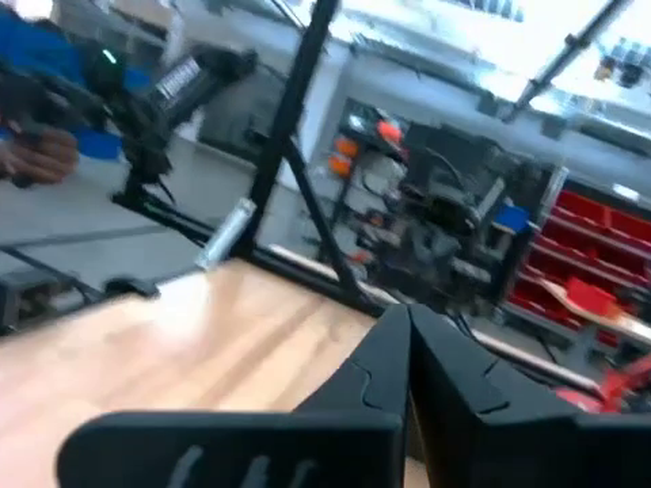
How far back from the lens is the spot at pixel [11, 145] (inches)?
26.5 inches
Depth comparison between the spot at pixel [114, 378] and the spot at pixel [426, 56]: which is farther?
the spot at pixel [426, 56]
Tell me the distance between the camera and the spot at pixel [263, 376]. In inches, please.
18.5 inches
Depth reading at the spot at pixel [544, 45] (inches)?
164.0 inches
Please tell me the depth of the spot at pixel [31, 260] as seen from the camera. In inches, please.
91.4 inches
